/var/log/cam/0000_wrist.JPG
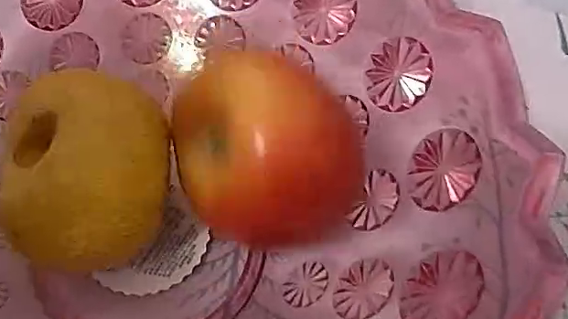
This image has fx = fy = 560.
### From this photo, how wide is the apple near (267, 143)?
6.3 centimetres

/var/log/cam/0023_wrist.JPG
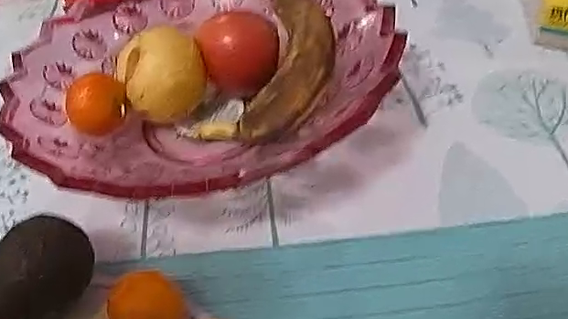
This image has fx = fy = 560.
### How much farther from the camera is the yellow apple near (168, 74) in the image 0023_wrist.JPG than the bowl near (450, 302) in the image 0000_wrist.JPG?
20.9 centimetres

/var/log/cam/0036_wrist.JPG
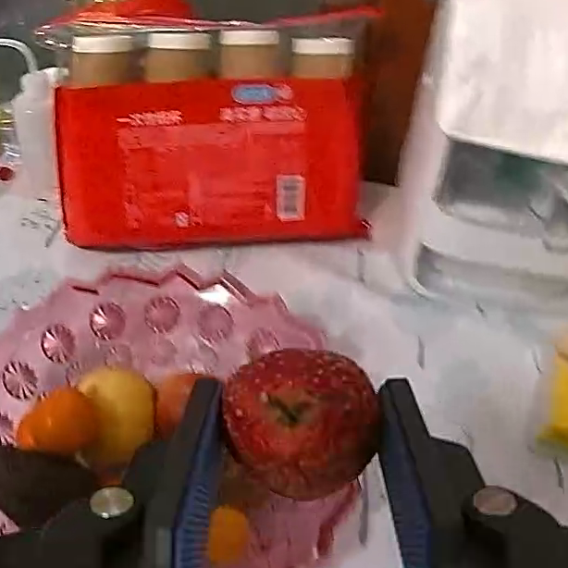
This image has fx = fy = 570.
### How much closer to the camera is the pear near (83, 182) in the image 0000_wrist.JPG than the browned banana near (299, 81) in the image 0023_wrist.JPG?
17.9 centimetres

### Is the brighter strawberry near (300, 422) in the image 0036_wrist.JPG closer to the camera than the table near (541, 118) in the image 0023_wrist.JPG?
yes

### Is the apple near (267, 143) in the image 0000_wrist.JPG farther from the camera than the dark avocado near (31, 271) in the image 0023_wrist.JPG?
no

